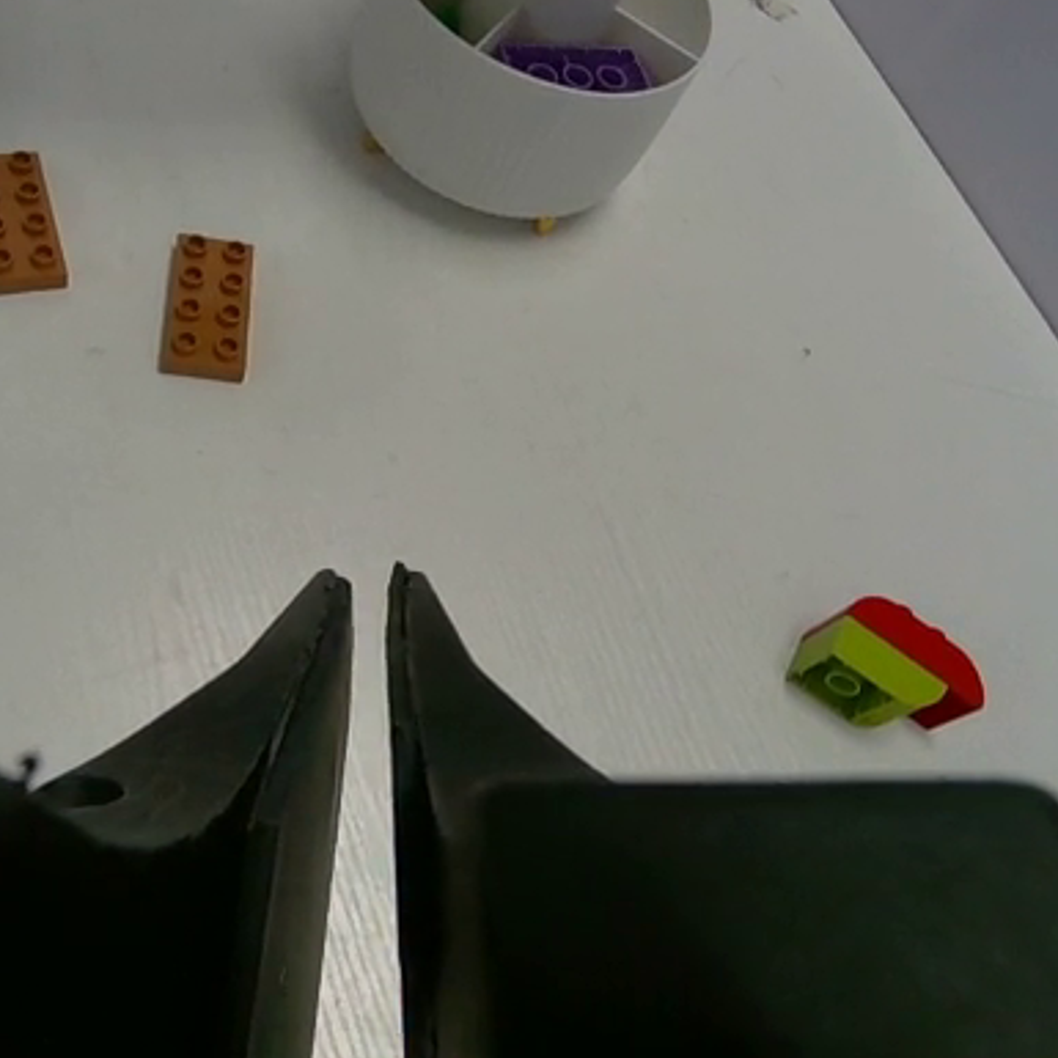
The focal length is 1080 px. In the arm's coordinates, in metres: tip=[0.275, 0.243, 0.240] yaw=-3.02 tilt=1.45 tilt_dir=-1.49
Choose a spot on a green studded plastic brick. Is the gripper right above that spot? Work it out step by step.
Green studded plastic brick: at (845, 666)
Going straight down, the gripper lands at: (186, 894)
Offset right in the picture ≈ 0.236 m
Offset up in the picture ≈ 0.091 m
Picture right, in the arm's axes = (cos(yaw), sin(yaw)) = (cos(-3.02), sin(-3.02)) = (-0.993, -0.121)
Picture up, in the arm's axes = (-sin(yaw), cos(yaw)) = (0.121, -0.993)
Move = offset right * picture right + offset up * picture up = 0.236 * (-0.993, -0.121) + 0.091 * (0.121, -0.993) = (-0.223, -0.119) m
Target = tip + move = (0.275, 0.243) + (-0.223, -0.119) = (0.052, 0.124) m
Length of the move = sqrt((-0.223)^2 + (-0.119)^2) = 0.253 m
Lined up (within 0.02 m)? 0.253 >= 0.02, so no
